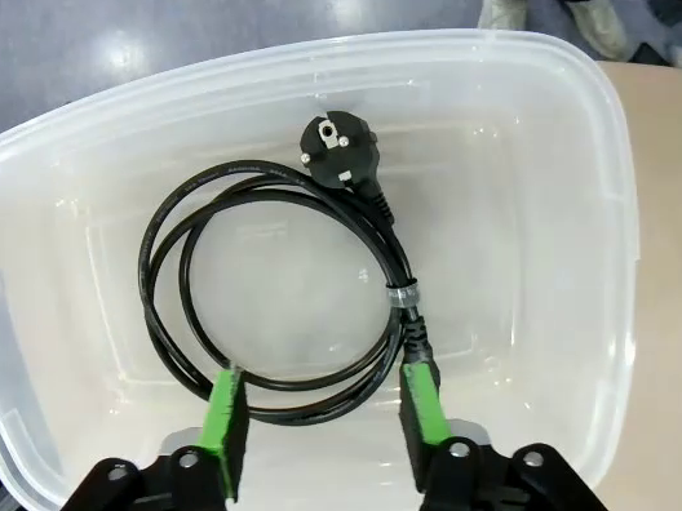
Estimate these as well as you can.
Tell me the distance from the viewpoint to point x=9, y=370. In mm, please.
225 mm

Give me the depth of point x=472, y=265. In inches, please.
10.6 in

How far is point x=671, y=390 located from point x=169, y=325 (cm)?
36.9 cm

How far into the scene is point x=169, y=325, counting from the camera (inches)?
11.3 in

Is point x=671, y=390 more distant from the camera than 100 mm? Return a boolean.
true

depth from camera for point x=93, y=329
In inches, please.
11.5 in

